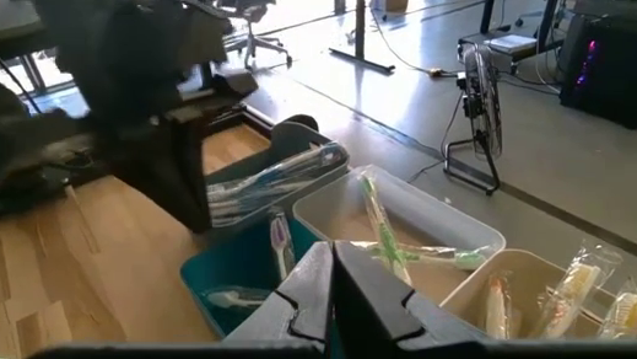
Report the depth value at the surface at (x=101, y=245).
Estimated at 0.481 meters.

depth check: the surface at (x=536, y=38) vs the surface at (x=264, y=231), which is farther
I think the surface at (x=536, y=38).

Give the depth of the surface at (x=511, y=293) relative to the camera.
Roughly 0.331 meters.

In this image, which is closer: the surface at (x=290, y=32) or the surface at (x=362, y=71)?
It looks like the surface at (x=362, y=71) is nearer.

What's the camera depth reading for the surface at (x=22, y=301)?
Roughly 0.411 meters.

